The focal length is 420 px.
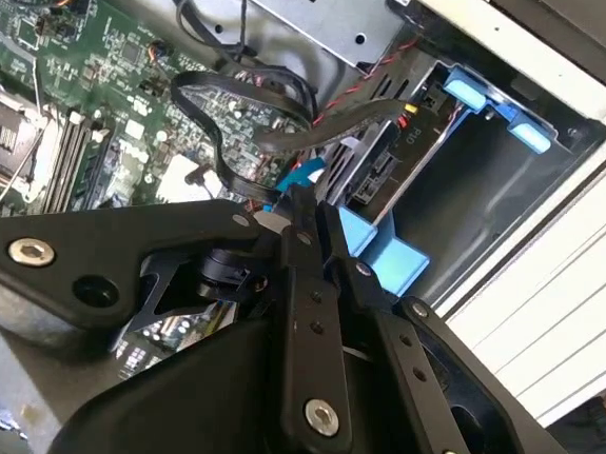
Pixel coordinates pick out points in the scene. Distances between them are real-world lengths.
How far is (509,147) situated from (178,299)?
19.2cm

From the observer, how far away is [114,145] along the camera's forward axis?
0.338 metres

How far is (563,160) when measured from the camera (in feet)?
0.562

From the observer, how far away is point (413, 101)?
0.170m

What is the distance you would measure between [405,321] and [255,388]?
0.143ft

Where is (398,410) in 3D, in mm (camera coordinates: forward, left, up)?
(77, -18, -34)

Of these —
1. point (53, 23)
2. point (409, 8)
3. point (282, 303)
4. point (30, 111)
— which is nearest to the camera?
point (282, 303)

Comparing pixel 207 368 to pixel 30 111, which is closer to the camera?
pixel 207 368

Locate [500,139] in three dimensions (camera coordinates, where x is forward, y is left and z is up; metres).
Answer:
(0.235, -0.111, 0.049)

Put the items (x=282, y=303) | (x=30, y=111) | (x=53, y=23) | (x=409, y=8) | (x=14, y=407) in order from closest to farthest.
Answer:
(x=14, y=407) → (x=282, y=303) → (x=409, y=8) → (x=53, y=23) → (x=30, y=111)

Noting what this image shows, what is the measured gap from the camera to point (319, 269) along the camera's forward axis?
0.107 m

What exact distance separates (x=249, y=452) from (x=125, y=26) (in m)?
0.318

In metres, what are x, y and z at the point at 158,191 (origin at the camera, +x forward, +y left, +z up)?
(0.347, 0.121, 0.030)

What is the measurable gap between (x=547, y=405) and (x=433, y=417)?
0.450 m

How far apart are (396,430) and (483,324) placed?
0.357m

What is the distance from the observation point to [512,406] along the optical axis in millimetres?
93

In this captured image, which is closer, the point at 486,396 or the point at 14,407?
the point at 14,407

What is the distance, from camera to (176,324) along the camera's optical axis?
0.408 metres

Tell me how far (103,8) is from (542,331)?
0.452 m

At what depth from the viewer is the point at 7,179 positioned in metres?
0.364

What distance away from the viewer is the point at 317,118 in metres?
0.309

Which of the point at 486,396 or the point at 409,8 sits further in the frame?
the point at 409,8

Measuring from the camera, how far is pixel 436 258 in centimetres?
22.8
